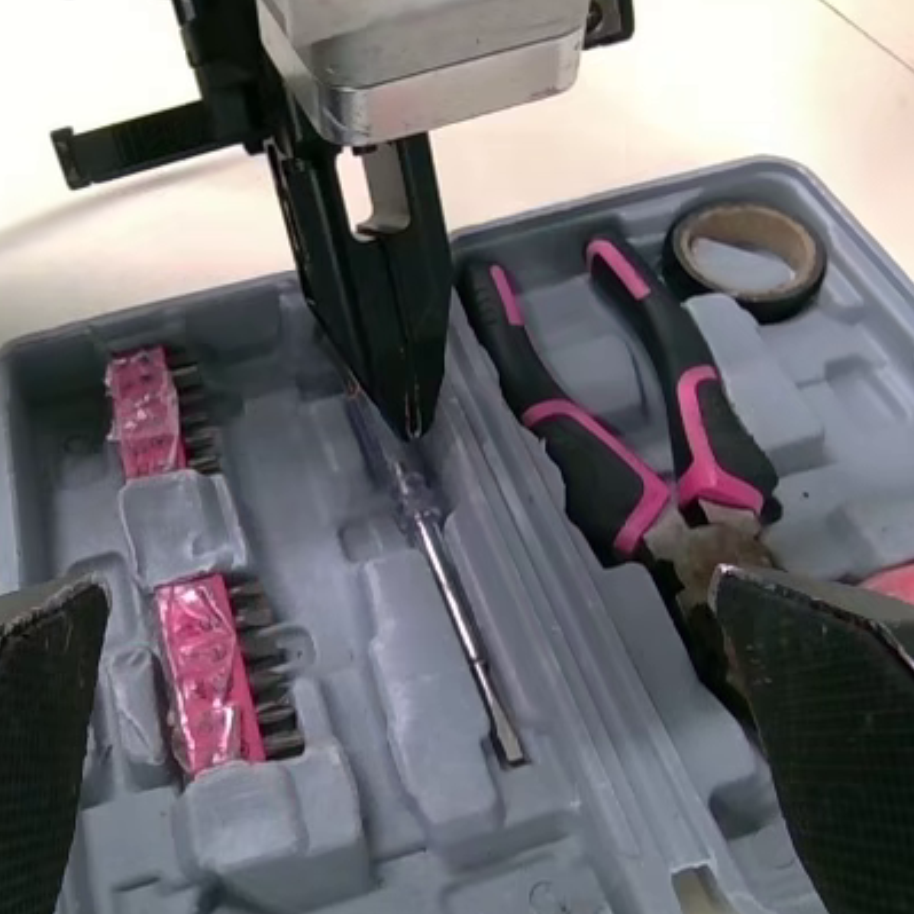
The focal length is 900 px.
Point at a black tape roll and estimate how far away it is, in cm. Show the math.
Position in the image: (741, 223)
Edge pixels: (669, 233), (820, 280)
Span in the image = √((820 − 669)² + (280 − 233)²) = 158 px
Real span ≈ 4.3 cm
Depth = focal length × real span / span in the image = 900 × 4.3 / 158 = 24.5 cm
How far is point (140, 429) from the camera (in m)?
0.234
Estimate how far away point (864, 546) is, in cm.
20.3
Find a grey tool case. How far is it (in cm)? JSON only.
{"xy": [385, 903], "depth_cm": 17.3}
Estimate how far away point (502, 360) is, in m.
0.240
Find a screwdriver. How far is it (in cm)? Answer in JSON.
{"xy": [395, 468], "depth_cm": 22.8}
